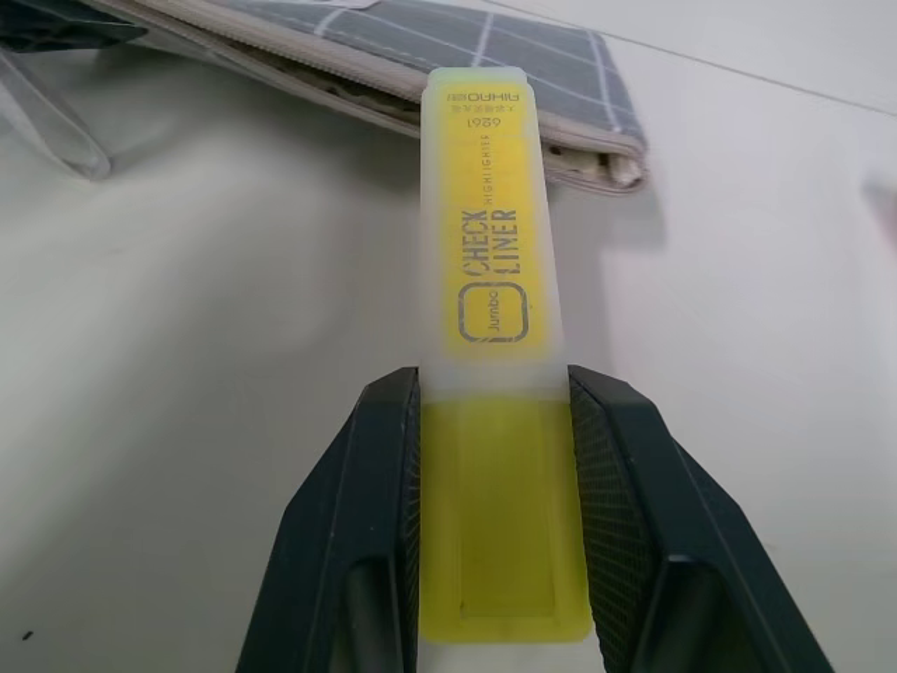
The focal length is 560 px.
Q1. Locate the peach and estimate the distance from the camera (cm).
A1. can't see any peach

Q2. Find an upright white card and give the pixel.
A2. upright white card not found

